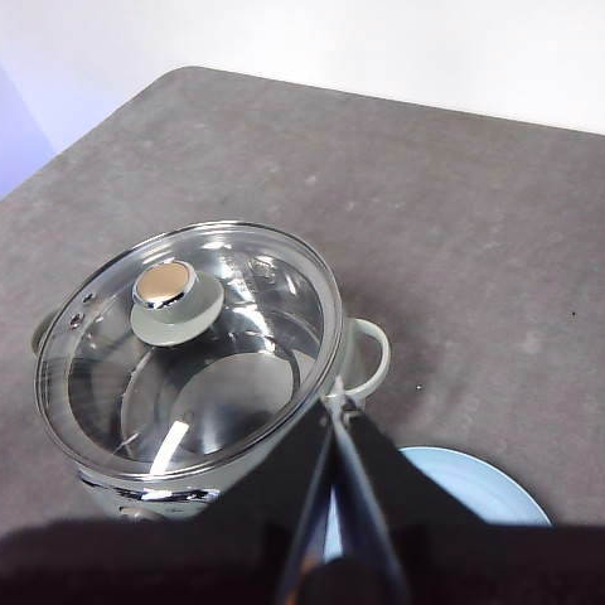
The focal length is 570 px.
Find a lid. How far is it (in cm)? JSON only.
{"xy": [206, 409], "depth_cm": 52.6}
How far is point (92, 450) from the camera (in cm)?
40.5
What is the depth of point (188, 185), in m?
0.79
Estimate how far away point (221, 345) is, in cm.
55.6
